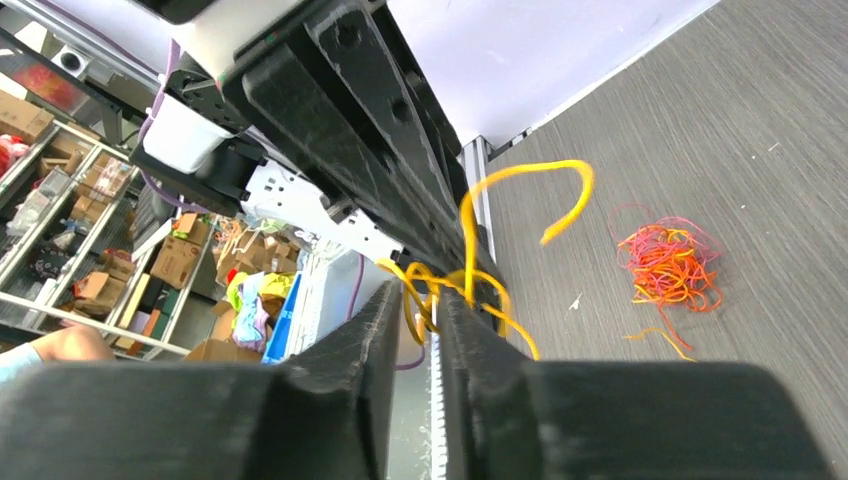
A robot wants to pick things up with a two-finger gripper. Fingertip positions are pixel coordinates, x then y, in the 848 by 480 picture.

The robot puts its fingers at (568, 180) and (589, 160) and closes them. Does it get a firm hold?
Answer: Yes

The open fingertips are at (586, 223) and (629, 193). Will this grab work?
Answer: No

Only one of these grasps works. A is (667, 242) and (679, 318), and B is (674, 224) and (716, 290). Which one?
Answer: B

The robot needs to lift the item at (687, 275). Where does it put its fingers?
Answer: [[630, 294], [709, 237]]

